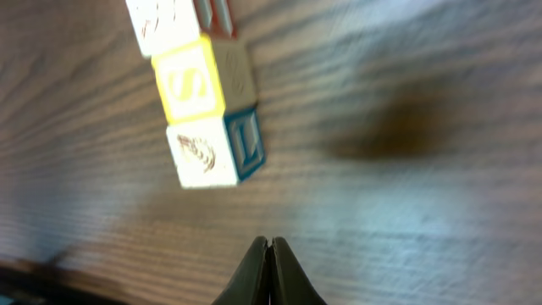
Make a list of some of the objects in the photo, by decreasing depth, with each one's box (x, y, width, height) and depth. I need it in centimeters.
wooden alphabet block: [167, 108, 98, 80]; 11.5 cm
wooden alphabet block: [127, 0, 108, 58]; 10.7 cm
wooden alphabet block: [152, 35, 105, 90]; 10.6 cm

